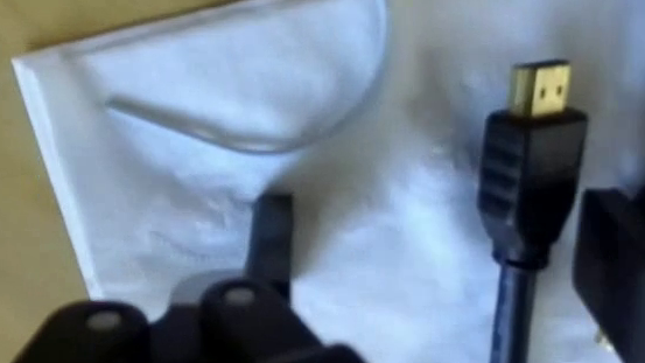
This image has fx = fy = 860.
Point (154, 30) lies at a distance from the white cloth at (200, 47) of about 0.8 cm.
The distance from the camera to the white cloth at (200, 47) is 15.0 cm.
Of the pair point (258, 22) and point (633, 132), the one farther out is point (633, 132).
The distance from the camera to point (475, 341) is 18.2 cm.
